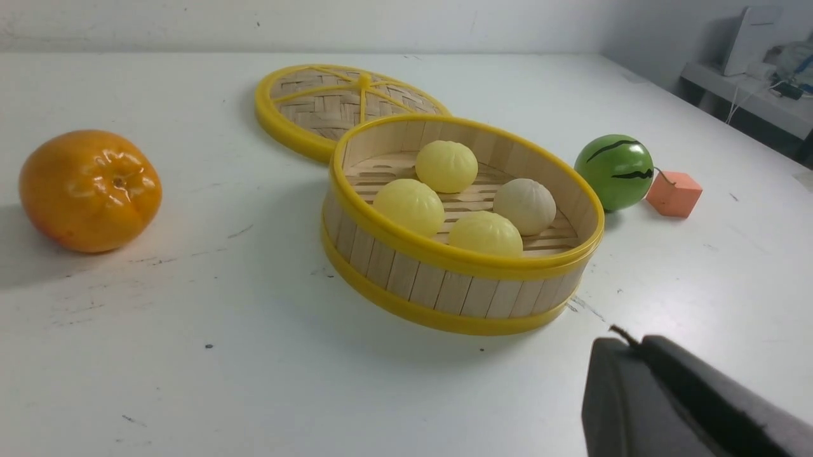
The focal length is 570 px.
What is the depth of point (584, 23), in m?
1.019
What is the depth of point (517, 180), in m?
0.468
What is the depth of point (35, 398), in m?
0.294
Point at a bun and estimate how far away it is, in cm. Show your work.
Pixel: (446, 166)
Edge pixels: (415, 166), (478, 166)
Size in pixels = 478 − 415 = 63 px
Physical size ≈ 5.5 cm
Depth = focal length × physical size ÷ size in pixels = 570 × 5.5 ÷ 63 = 49.8 cm
